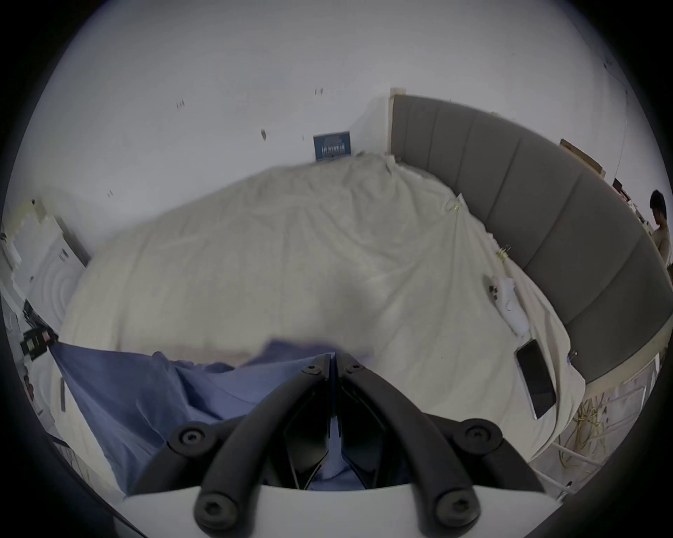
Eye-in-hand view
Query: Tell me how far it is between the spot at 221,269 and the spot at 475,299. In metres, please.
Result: 0.556 metres
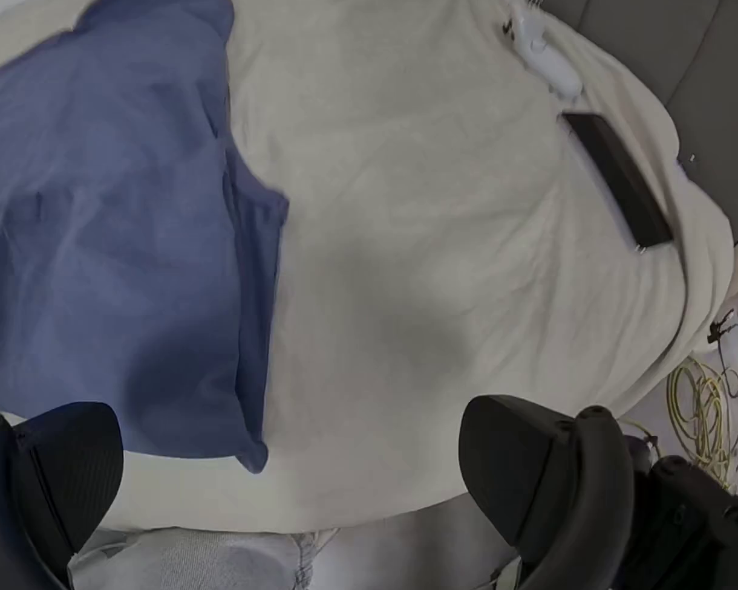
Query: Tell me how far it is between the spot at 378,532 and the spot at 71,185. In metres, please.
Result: 0.290 metres
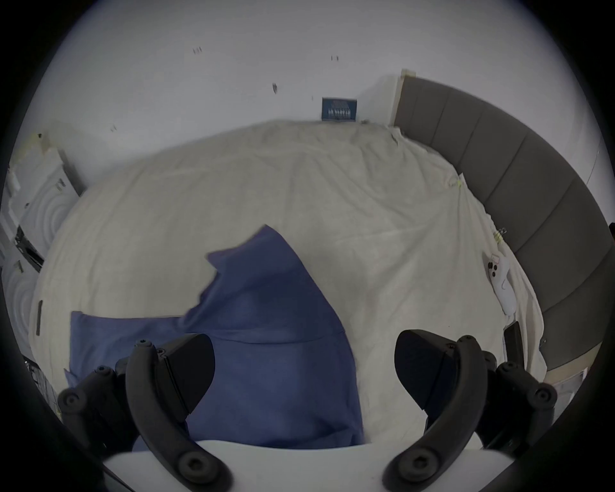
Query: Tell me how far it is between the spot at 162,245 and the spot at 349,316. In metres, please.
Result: 0.360 metres
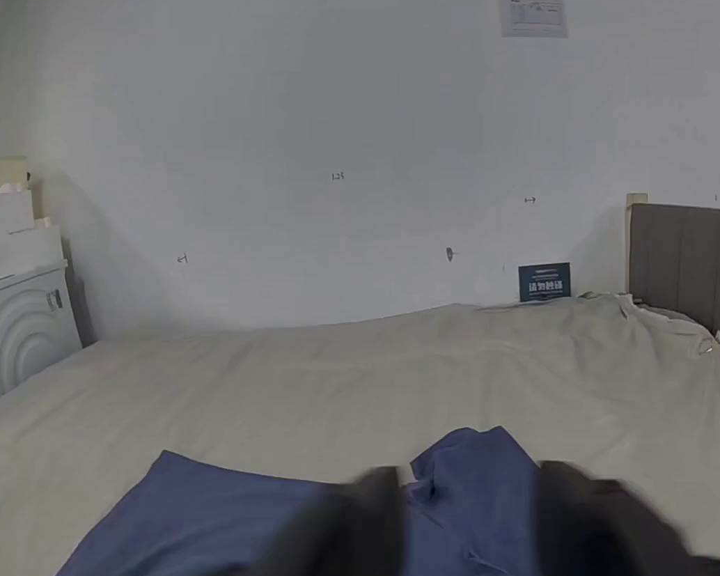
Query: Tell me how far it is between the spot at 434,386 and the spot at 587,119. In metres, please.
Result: 0.994 metres
